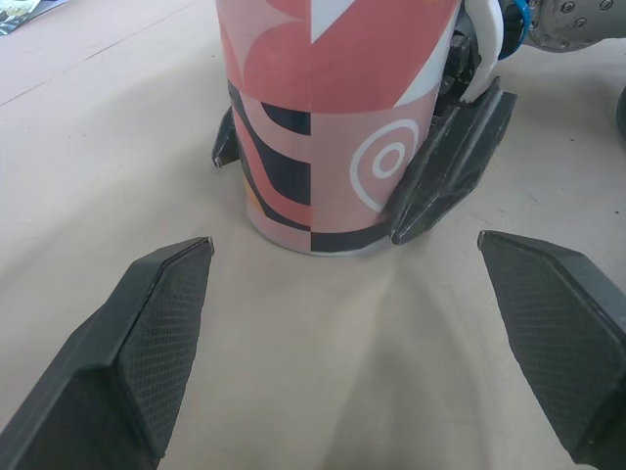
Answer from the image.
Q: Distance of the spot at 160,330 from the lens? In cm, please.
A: The camera is 6.9 centimetres from the spot at 160,330.
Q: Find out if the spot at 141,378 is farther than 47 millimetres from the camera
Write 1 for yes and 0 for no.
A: 1
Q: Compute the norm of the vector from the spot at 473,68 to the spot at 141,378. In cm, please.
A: approx 13.8 centimetres
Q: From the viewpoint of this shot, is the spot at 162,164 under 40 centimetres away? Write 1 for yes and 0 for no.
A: 1
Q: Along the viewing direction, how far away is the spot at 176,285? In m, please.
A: I'd say 0.077 metres.
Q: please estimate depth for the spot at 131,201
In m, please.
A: Approximately 0.165 metres.
